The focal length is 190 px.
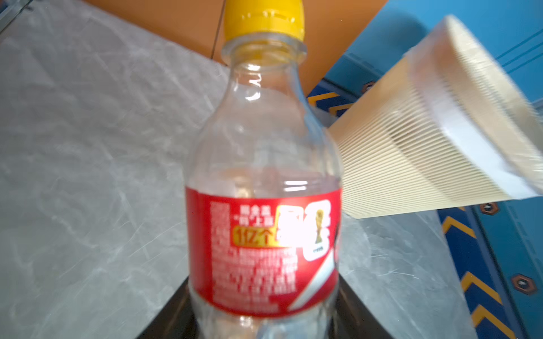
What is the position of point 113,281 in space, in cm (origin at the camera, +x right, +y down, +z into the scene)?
(-19.4, 13.9, 24.5)

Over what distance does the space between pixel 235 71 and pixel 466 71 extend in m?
0.269

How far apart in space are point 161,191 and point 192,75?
25.0 cm

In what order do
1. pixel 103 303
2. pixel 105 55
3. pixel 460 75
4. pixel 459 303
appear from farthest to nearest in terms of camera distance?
1. pixel 459 303
2. pixel 105 55
3. pixel 103 303
4. pixel 460 75

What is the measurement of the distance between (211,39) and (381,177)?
1.446 ft

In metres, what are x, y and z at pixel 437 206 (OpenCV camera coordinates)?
(0.295, 0.064, 0.323)

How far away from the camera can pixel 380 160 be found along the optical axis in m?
0.312

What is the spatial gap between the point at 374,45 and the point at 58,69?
0.604m

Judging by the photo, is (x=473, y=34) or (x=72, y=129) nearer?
(x=72, y=129)

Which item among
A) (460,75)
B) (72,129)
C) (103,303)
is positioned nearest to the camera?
(460,75)

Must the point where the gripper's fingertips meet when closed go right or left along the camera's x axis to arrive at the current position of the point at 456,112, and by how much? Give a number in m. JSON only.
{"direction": "right", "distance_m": 0.222}

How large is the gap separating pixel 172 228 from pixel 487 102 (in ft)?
1.363

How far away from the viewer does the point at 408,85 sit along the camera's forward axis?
0.876ft

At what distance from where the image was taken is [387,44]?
425mm

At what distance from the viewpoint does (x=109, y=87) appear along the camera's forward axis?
33.0 centimetres

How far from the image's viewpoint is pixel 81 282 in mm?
233

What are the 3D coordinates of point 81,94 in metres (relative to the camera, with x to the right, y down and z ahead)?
(-0.296, -0.108, 0.307)

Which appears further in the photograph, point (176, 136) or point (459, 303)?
point (459, 303)

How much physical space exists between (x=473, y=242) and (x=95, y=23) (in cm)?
113.2

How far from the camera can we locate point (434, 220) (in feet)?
2.061

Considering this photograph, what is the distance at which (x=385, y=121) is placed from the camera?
29.3 centimetres

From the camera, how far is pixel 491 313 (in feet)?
1.801

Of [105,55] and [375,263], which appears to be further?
[375,263]

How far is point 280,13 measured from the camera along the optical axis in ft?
0.217

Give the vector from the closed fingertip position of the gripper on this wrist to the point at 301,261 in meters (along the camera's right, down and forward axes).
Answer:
(0.012, -0.024, -0.037)

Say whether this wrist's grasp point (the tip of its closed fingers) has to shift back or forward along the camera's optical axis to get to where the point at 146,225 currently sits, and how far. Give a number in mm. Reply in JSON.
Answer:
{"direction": "forward", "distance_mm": 189}

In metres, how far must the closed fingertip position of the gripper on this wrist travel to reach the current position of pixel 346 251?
0.399
